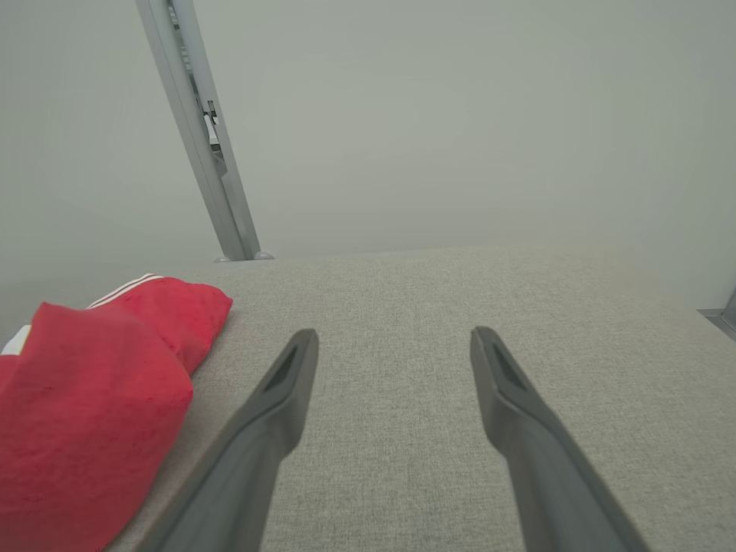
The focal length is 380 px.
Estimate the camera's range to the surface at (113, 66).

555 millimetres.

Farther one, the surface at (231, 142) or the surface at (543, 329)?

The surface at (231, 142).

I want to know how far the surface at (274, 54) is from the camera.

546 millimetres.

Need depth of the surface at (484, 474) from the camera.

185 millimetres.

